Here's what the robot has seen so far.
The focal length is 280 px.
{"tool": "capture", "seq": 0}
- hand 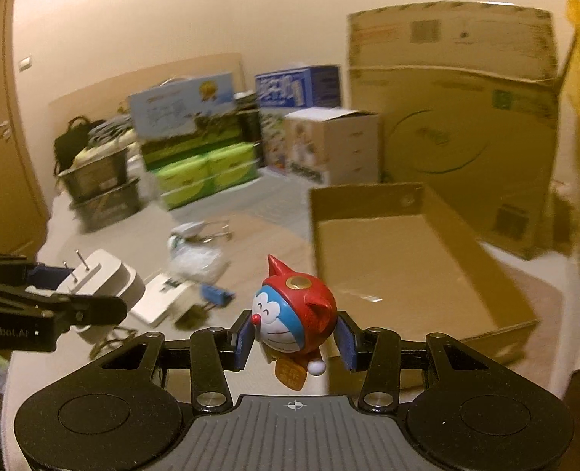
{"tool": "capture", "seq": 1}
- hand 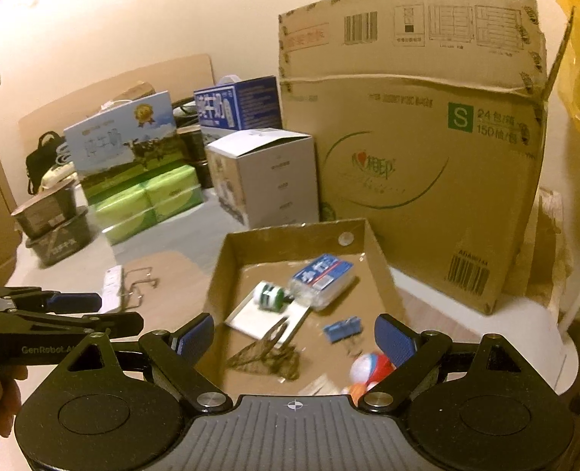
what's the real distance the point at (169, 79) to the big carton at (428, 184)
Best guess: 178.6 cm.

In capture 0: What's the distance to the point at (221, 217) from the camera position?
57.1 cm or so.

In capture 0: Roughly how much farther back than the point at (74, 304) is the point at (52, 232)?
54.2 cm behind.

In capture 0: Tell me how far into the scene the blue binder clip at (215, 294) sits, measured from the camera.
Approximately 34.5 cm.

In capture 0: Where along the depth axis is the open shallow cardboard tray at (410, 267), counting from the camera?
Its depth is about 37.3 cm.

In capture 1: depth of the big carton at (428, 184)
30.5 cm, roughly.

